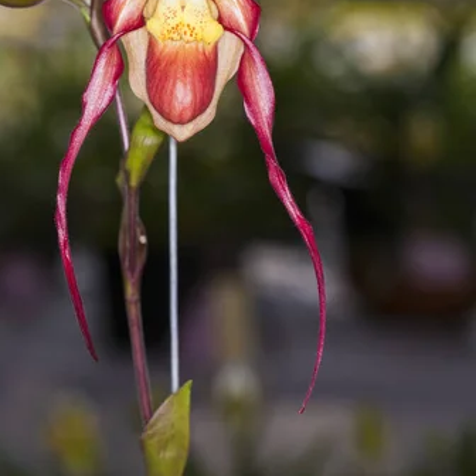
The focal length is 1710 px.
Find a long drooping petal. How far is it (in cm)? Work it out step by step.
Location: (264, 128)
Endpoints: (244, 37), (303, 408)
Span in pixels = √((303 − 244)² + (408 − 37)²) = 376 px
Physical span ≈ 9.4 cm
Distance from the camera = focal length × physical span / span in pixels = 1710 × 9.4 / 376 = 42.8 cm
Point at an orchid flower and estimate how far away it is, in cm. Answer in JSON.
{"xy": [187, 41], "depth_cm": 44.0}
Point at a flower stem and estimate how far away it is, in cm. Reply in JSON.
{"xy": [129, 200], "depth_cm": 45.8}
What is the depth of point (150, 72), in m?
0.44
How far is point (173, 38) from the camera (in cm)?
44.0
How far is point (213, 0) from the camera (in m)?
0.44
